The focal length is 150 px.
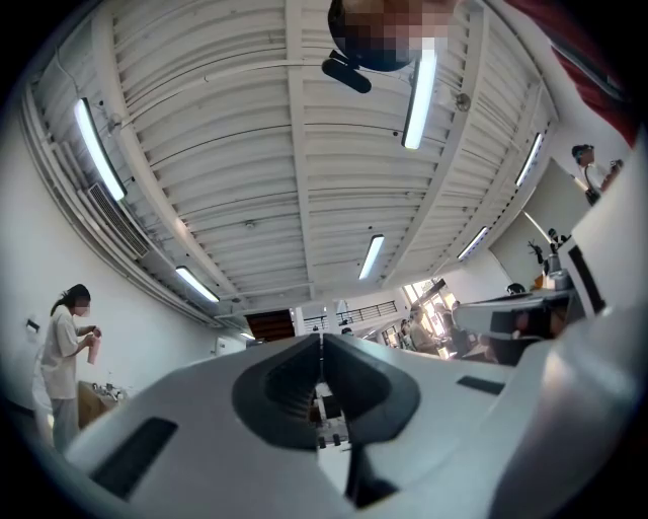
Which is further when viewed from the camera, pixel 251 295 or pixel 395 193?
pixel 251 295

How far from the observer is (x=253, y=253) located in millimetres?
2236

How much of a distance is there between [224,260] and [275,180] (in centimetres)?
155.2

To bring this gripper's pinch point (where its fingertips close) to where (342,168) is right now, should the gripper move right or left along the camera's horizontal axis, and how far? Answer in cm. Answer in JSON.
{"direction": "right", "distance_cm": 20.5}

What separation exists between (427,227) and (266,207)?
110.41 inches

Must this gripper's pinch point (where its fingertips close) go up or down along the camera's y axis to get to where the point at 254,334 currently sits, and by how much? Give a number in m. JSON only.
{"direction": "down", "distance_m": 1.985}

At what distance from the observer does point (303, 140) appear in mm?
1138

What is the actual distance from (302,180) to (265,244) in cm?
111.4

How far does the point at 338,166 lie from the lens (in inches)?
57.91

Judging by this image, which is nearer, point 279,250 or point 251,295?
point 279,250

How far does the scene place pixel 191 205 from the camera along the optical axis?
1.389 m

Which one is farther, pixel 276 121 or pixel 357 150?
pixel 357 150

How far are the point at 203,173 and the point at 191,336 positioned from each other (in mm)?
3658

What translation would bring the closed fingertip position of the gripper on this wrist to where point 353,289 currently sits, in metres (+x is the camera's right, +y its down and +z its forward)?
(0.789, 0.715, 3.743)

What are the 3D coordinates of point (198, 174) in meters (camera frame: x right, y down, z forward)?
(-1.253, -0.859, 1.175)

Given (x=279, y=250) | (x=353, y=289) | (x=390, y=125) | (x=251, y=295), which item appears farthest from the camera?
(x=353, y=289)

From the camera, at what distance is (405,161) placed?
1.502 metres

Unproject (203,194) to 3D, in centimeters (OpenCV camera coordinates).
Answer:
(-130.8, -71.6, 134.1)

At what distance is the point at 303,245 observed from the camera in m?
2.323

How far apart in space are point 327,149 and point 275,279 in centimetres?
237.8

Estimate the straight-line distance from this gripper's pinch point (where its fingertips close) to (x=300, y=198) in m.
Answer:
1.650

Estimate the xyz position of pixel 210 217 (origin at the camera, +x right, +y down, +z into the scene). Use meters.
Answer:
(-1.373, -0.515, 1.581)

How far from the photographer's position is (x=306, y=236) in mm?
2029

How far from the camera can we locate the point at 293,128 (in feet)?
3.404

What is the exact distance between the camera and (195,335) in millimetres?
2901

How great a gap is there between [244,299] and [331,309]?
6.796ft

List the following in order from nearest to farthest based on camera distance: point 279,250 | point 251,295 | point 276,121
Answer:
point 276,121 < point 279,250 < point 251,295
